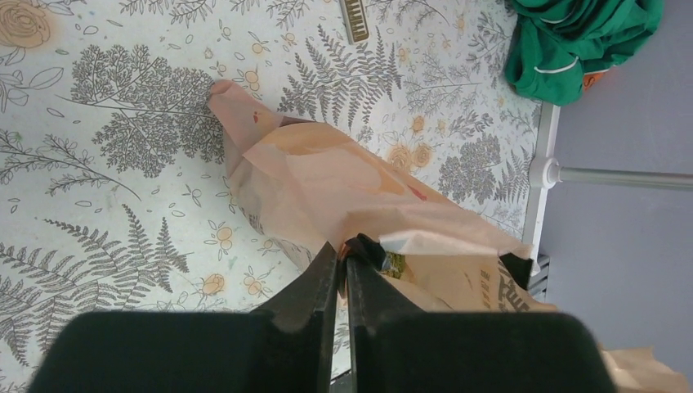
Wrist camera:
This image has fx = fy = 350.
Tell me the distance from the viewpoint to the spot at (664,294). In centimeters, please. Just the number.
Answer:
59.2
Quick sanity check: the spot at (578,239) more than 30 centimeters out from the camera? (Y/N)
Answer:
Y
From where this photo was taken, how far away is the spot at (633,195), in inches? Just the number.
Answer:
23.9
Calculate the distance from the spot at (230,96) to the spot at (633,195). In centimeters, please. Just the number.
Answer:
68.1
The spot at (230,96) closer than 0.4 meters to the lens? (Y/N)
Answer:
Y
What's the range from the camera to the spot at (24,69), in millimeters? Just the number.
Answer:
206
